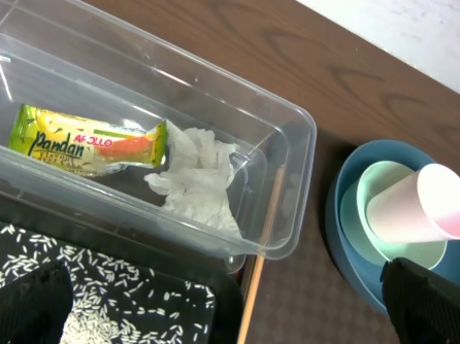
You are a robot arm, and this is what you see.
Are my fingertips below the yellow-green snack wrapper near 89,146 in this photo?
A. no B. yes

B

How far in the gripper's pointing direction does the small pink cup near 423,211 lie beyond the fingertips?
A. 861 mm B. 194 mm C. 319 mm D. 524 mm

B

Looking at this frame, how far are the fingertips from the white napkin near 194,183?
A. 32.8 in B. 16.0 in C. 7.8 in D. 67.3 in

C

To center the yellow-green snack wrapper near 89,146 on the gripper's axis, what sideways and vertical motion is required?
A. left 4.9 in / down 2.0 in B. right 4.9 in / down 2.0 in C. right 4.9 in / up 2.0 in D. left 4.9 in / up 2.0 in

A

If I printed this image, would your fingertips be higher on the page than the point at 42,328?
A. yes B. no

A

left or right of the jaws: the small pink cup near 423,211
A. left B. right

B

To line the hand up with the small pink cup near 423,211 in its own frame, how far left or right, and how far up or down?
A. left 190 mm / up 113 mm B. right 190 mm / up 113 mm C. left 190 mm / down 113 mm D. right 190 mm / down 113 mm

D

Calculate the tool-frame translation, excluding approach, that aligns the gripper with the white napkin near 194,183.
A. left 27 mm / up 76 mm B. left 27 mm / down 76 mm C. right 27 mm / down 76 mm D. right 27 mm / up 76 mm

B

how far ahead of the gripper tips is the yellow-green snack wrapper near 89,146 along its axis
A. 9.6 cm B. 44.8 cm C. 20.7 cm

C

